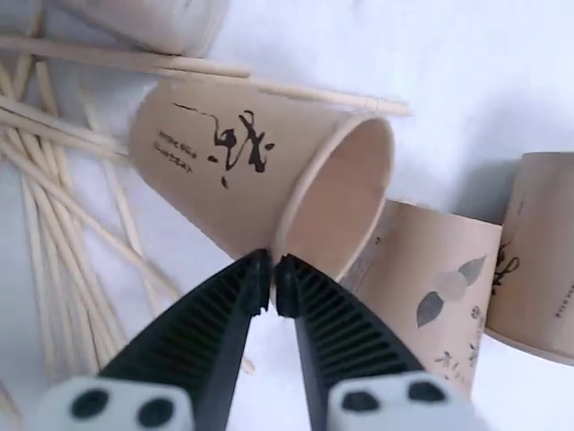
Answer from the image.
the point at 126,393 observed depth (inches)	2.9
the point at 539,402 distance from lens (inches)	9.9
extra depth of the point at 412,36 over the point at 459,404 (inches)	5.1
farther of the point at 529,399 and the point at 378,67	point at 529,399
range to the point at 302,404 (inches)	9.6
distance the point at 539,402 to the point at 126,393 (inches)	10.6
